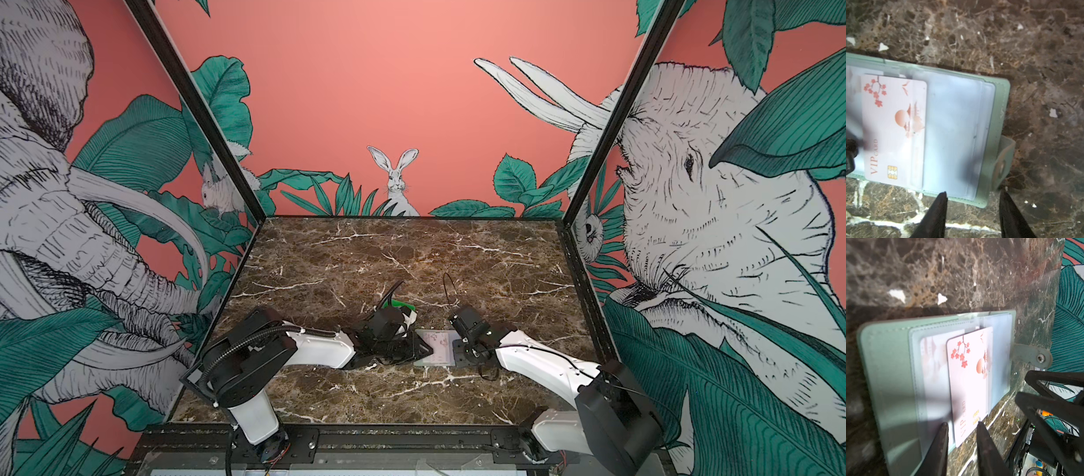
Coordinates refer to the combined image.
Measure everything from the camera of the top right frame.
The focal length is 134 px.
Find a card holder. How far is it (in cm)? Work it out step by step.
Position in the image: (997, 103)
Edge pixels: (897, 185), (917, 65)
Size in the image = √((917 − 897)² + (185 − 65)²) = 122 px
Actual size ≈ 10.1 cm
Distance = focal length × actual size ÷ size in the image = 134 × 10.1 ÷ 122 = 11.1 cm
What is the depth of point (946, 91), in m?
0.106
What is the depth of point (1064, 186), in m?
0.117
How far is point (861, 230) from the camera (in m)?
0.140
